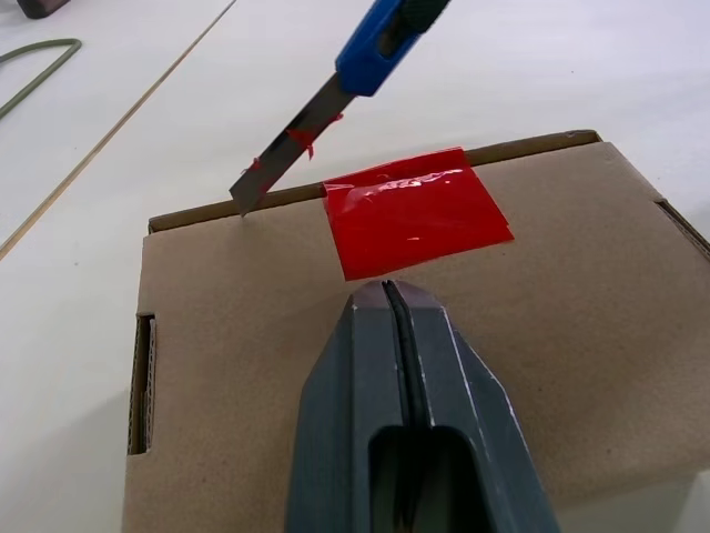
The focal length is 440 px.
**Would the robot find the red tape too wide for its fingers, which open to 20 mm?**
yes

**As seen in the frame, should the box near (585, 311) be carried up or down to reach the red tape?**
up

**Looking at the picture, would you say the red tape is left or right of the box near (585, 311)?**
left

